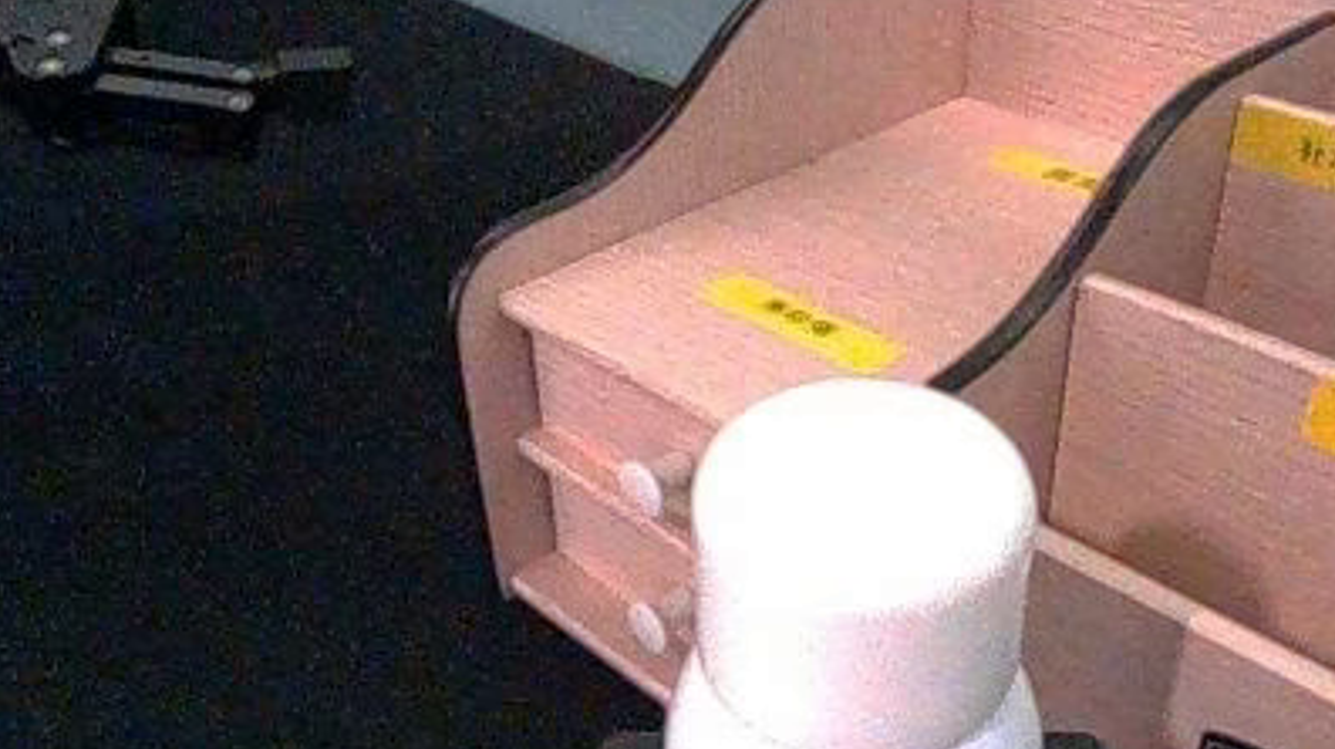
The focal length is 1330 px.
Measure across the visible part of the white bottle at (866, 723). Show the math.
True span ~ 3.8 cm
Endpoints: (668, 729), (1035, 719)
Apparent span = sqrt((1035 - 668)**2 + (729 - 719)**2) = 367 px
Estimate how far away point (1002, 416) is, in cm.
25.2
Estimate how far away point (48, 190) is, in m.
0.536
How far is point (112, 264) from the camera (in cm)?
48.1
